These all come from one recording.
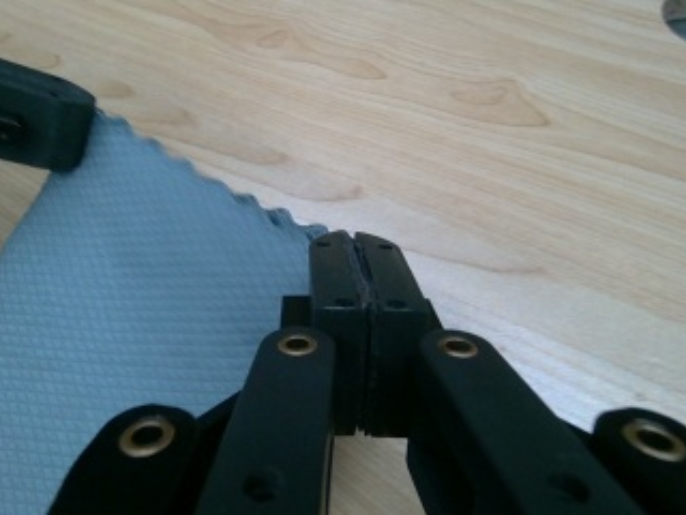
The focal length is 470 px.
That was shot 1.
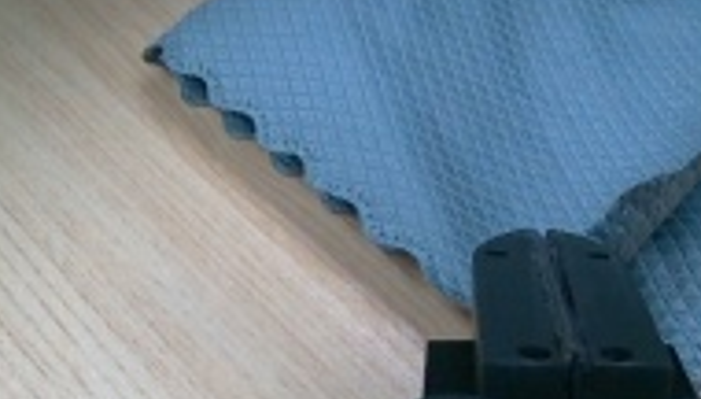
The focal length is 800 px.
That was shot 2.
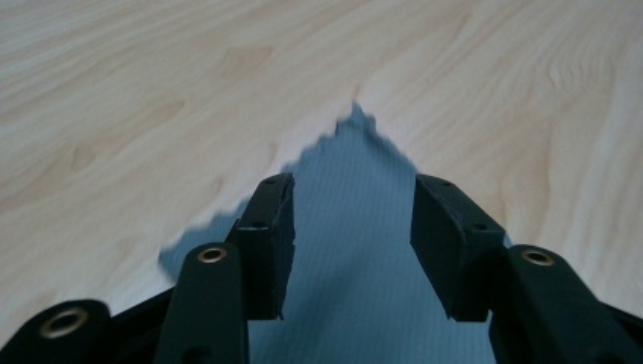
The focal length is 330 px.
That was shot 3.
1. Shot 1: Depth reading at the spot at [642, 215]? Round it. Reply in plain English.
The depth is 6 inches.
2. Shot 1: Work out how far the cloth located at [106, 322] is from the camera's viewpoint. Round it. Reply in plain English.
5 inches from the camera.
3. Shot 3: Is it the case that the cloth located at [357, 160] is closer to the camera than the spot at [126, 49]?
Yes.
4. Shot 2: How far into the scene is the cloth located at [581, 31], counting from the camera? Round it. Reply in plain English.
The depth is 6 inches.
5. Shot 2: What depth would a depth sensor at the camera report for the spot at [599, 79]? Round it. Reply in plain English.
That's 5 inches.
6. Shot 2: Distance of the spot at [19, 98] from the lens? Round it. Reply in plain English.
The spot at [19, 98] sits about 7 inches away.
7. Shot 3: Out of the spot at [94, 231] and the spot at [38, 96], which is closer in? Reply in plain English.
The spot at [94, 231].
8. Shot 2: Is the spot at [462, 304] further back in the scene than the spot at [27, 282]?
No.
